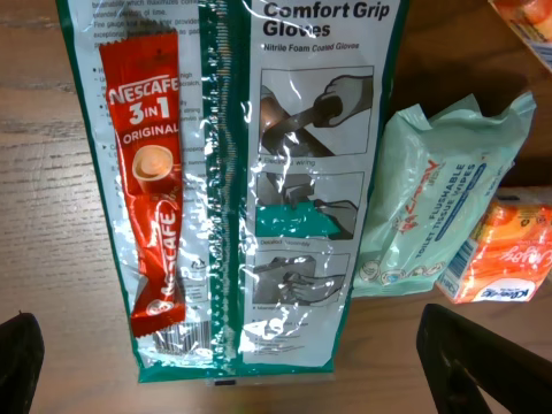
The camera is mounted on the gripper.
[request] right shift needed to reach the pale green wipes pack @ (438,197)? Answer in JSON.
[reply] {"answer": true}
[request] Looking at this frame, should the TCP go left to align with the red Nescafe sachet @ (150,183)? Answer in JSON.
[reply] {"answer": true}
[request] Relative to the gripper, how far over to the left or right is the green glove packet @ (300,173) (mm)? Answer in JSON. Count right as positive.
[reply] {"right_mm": 37}
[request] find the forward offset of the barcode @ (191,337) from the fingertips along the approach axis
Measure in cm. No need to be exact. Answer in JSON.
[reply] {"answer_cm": 11}
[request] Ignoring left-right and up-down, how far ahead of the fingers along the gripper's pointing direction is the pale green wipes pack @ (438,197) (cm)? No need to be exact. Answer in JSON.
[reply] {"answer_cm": 10}
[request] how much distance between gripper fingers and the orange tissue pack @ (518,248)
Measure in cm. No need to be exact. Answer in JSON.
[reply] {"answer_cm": 20}
